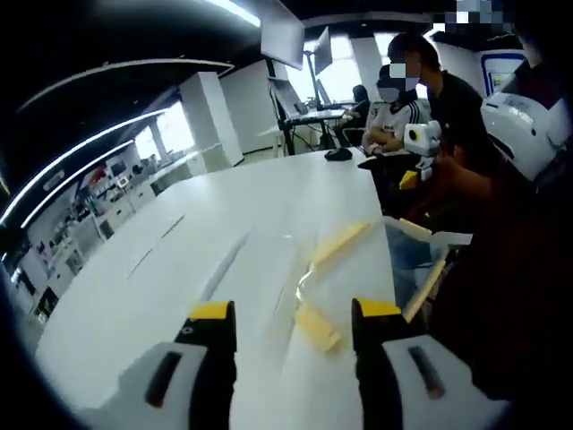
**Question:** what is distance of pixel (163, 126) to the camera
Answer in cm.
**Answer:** 456.2 cm

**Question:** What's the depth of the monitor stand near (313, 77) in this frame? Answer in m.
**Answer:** 1.313 m

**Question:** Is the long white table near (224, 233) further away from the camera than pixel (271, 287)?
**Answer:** yes

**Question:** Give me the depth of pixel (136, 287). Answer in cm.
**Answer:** 29.3 cm

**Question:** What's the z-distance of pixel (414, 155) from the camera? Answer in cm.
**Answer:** 33.1 cm

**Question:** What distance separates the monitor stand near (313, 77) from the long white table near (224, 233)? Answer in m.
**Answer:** 1.565 m

